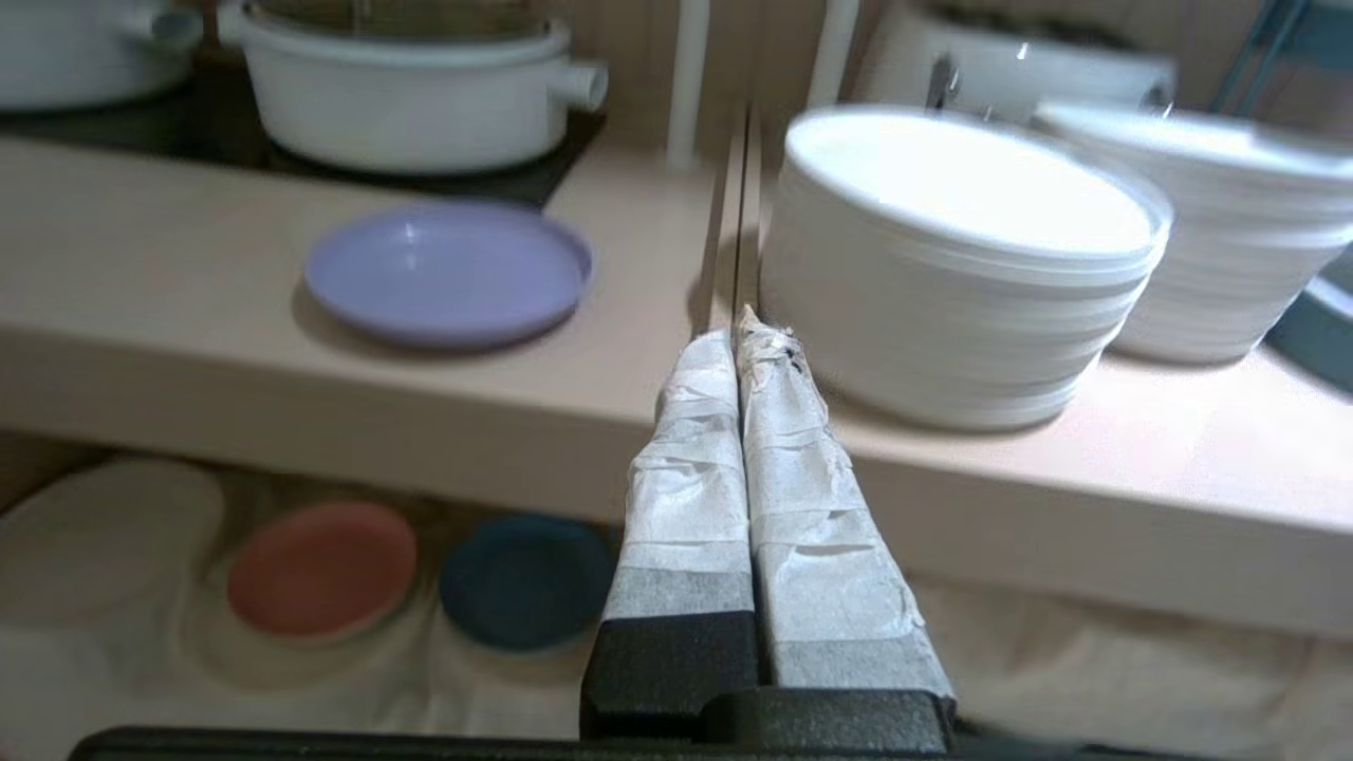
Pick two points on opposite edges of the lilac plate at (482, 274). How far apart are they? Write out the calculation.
Actual size ≈ 18.9 cm
Endpoints: (304, 274), (591, 274)
Size in the image = 591 - 304 = 287 px
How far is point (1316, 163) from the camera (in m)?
0.462
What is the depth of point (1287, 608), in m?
0.439
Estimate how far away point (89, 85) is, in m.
0.677
